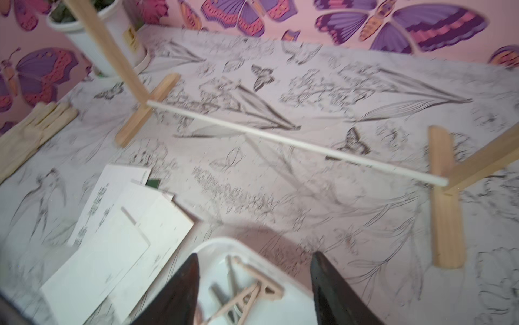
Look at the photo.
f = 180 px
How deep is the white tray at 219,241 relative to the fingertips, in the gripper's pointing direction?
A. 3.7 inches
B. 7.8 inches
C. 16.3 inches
A
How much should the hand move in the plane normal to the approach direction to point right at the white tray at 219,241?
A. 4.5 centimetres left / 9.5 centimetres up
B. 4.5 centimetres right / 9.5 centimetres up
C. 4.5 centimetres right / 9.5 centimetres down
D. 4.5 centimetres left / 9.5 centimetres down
D
